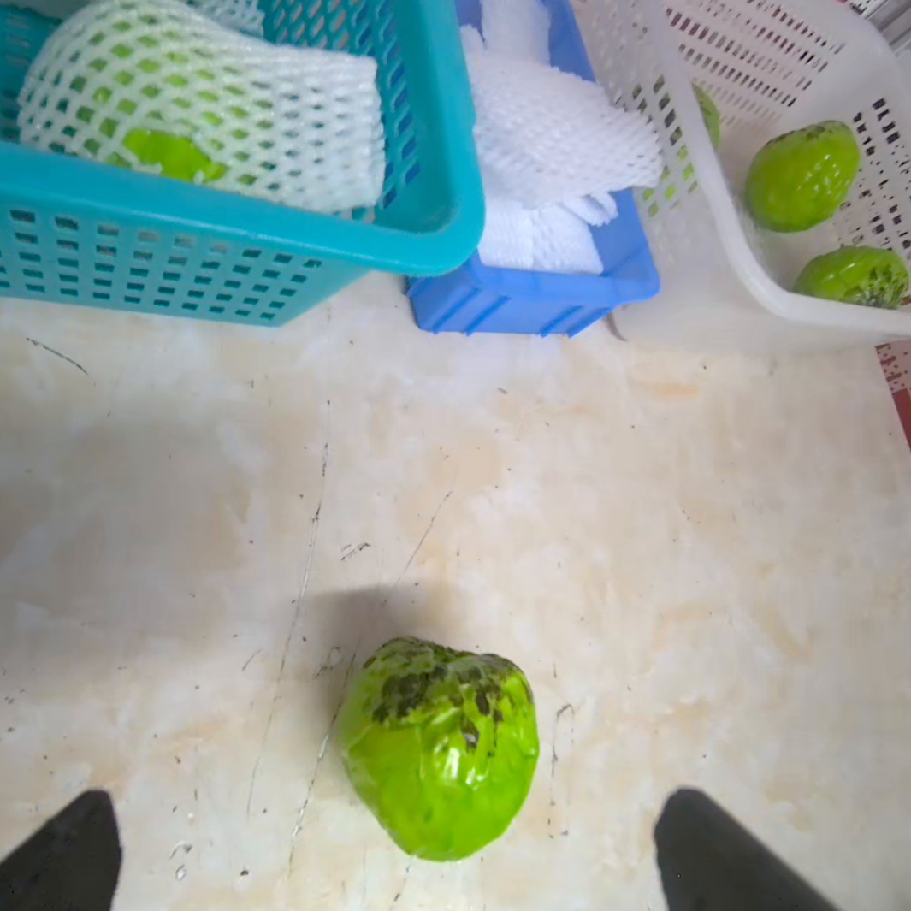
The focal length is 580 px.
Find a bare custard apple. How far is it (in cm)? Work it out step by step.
Position in the image: (440, 744)
Edge pixels: (335, 731), (535, 772)
Span in pixels = sqrt((535 - 335)^2 + (772 - 731)^2) = 204 px
True span: about 6.9 cm
Depth = focal length * true span / span in pixels = 580 * 6.9 / 204 = 19.6 cm
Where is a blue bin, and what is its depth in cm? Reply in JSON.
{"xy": [535, 297], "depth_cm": 27.2}
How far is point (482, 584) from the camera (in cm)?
28.6
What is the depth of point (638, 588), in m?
0.335
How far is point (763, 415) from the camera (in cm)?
44.4
